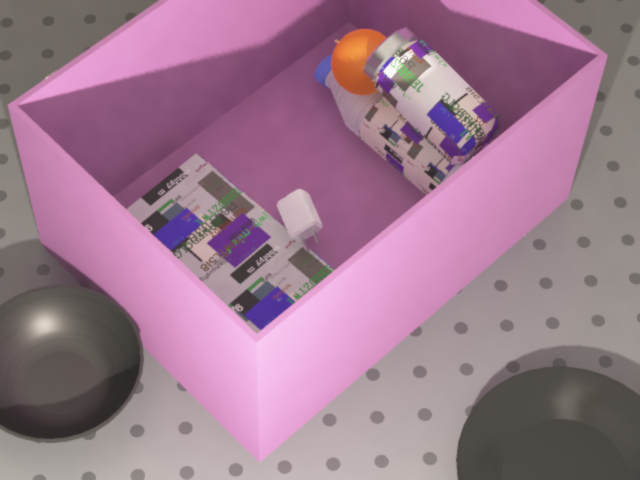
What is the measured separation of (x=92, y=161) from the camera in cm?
146.6

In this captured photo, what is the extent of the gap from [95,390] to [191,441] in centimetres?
9.8

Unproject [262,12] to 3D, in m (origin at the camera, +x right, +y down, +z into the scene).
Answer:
(-0.054, -0.212, 1.512)

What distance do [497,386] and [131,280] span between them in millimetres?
332

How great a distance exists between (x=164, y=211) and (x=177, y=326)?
0.192 metres

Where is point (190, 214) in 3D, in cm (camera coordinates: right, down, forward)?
(-12.0, -2.4, 150.1)

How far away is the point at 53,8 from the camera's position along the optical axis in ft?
5.439

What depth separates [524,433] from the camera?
141.5 cm

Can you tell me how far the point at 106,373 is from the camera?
4.711 feet

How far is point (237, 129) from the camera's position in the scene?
1.580m

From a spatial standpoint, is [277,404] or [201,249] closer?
[277,404]

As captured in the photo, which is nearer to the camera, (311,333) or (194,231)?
(311,333)

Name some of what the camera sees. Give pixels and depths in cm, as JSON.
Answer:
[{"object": "charger", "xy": [300, 216], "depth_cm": 147.3}]

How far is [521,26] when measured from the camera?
1.423m

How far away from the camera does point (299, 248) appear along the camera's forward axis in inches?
58.44

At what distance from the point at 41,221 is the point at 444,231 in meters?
0.370

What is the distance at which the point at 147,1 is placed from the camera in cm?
166.5

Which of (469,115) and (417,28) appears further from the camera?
(417,28)
